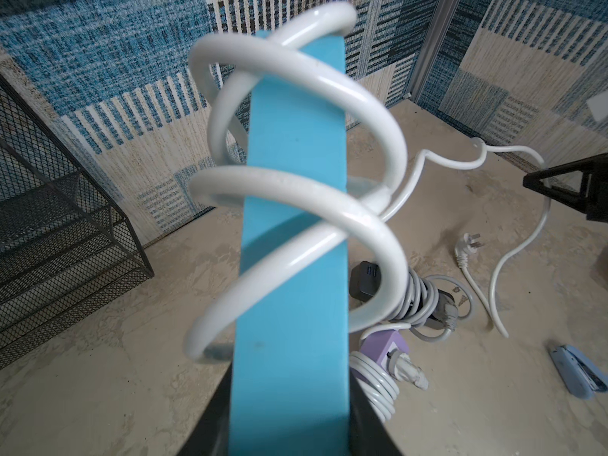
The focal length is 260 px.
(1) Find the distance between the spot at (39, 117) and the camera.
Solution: Approximately 0.252 meters.
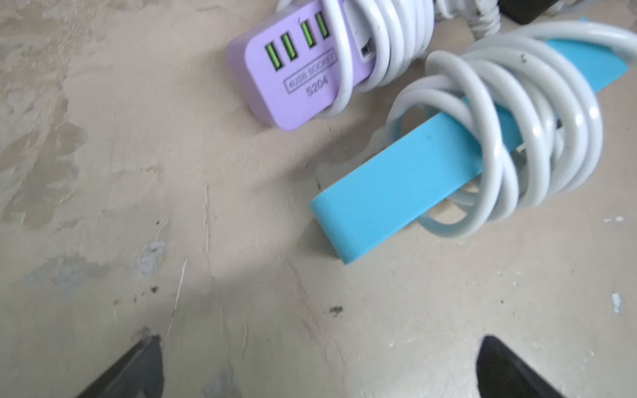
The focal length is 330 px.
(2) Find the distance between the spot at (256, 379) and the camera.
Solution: Approximately 0.166 meters.
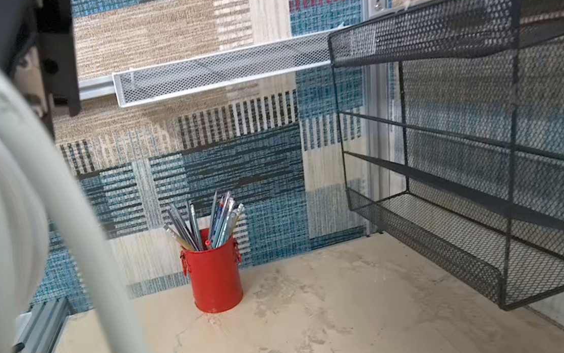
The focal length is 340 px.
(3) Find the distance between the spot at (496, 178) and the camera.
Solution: Approximately 0.574 meters.
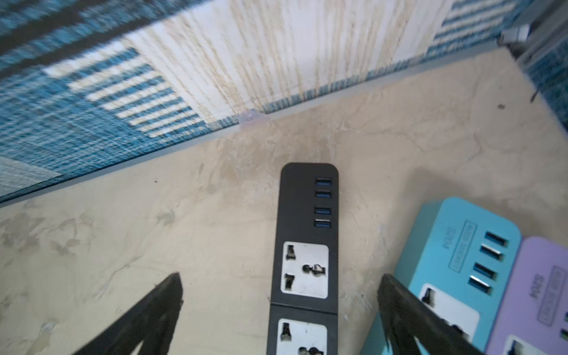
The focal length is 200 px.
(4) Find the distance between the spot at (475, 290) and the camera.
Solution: Approximately 0.131 meters.
